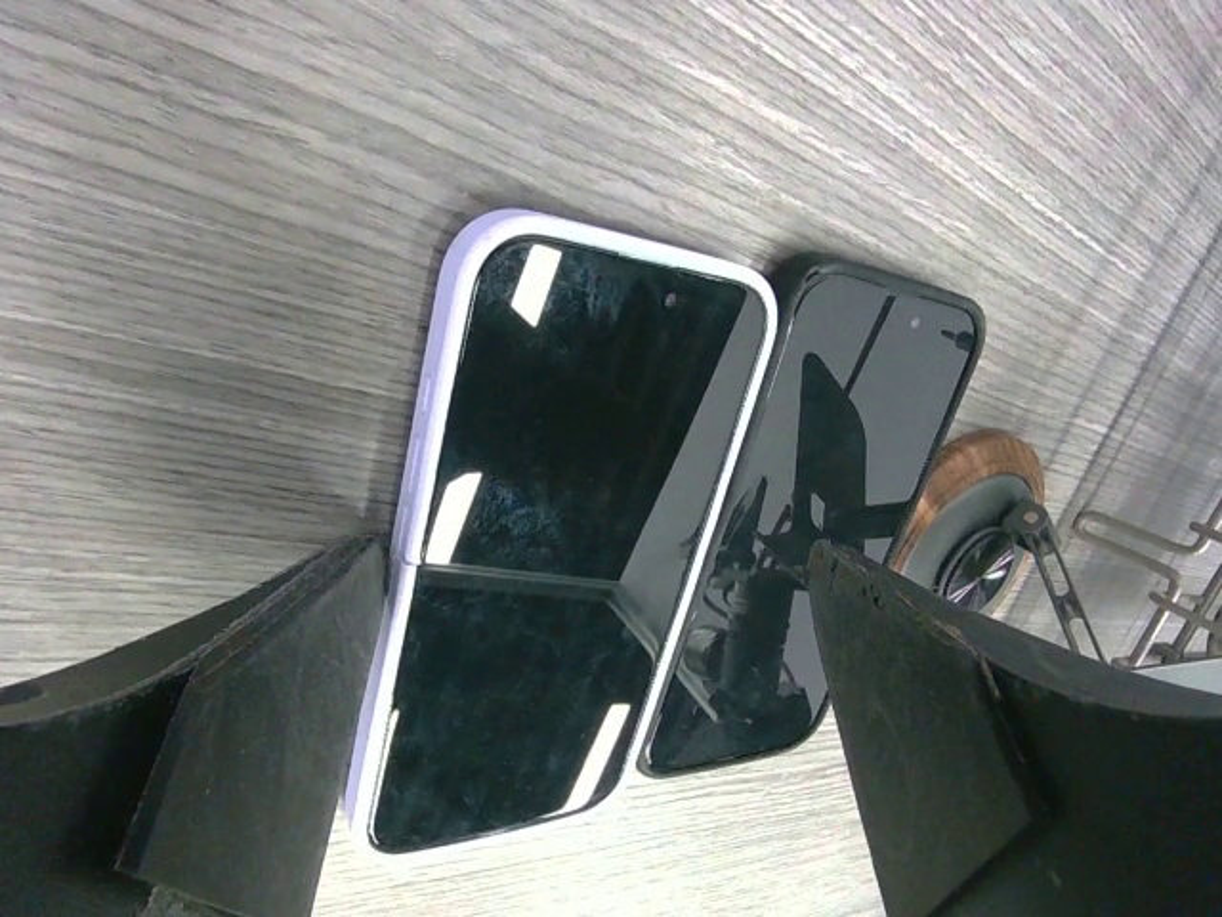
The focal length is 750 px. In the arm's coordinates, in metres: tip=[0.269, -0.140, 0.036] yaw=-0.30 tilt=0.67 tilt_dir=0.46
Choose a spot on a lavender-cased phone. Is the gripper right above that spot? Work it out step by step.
Lavender-cased phone: at (554, 554)
Going straight down, the gripper lands at: (563, 523)
Error right in the picture ≈ -0.003 m
Error up in the picture ≈ -0.008 m
Picture right, in the arm's axes = (cos(yaw), sin(yaw)) = (cos(-0.30), sin(-0.30)) = (0.955, -0.296)
Picture up, in the arm's axes = (-sin(yaw), cos(yaw)) = (0.296, 0.955)
Move = error right × picture right + error up × picture up = -0.003 × (0.955, -0.296) + (-0.008) × (0.296, 0.955) = (-0.005, -0.007) m
New position = tip + move = (0.269, -0.140) + (-0.005, -0.007) = (0.264, -0.147) m
Distance to move = √((-0.005)² + (-0.007)²) = 0.009 m
Lined up (within 0.02 m)? 0.009 < 0.02, so yes
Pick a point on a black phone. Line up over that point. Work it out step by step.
Black phone: at (833, 516)
Going straight down, the gripper lands at: (563, 523)
Error right in the picture ≈ 0.083 m
Error up in the picture ≈ -0.021 m
Picture right, in the arm's axes = (cos(yaw), sin(yaw)) = (cos(-0.30), sin(-0.30)) = (0.955, -0.296)
Picture up, in the arm's axes = (-sin(yaw), cos(yaw)) = (0.296, 0.955)
Move = error right × picture right + error up × picture up = 0.083 × (0.955, -0.296) + (-0.021) × (0.296, 0.955) = (0.073, -0.045) m
New position = tip + move = (0.269, -0.140) + (0.073, -0.045) = (0.342, -0.185) m
Distance to move = √(0.073² + (-0.045)²) = 0.086 m
Already lined up (within 0.02 m)? 0.086 ≥ 0.02, so no
